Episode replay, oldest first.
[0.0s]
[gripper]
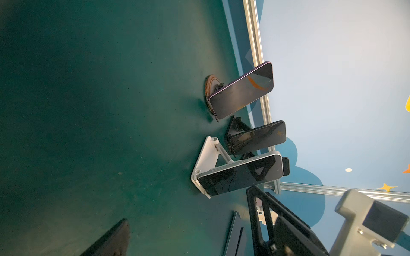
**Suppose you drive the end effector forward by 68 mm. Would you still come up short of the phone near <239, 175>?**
yes

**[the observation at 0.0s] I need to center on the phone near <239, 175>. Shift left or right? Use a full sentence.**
To center on the phone near <239, 175>, the arm must translate right.

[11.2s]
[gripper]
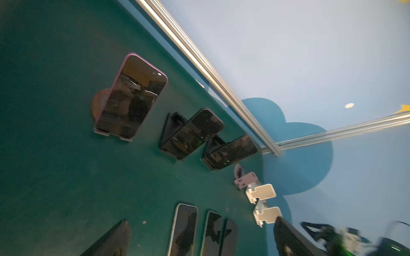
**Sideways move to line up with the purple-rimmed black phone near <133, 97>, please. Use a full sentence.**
The left/right displacement of the purple-rimmed black phone near <133, 97> relative to the tool tip is 112 mm left.

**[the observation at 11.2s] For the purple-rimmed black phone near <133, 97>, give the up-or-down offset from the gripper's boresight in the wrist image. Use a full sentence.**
For the arm to point straight at the purple-rimmed black phone near <133, 97>, its up/down shift in the gripper's own frame is 36 mm up.

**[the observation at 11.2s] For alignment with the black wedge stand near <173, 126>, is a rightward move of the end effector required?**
no

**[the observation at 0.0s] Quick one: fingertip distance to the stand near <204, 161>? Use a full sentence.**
The gap from the gripper tips to the stand near <204, 161> is around 193 mm.

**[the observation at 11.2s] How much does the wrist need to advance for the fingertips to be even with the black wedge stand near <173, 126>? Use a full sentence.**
In the gripper's forward direction, the gap from the tips to the black wedge stand near <173, 126> measures 298 mm.

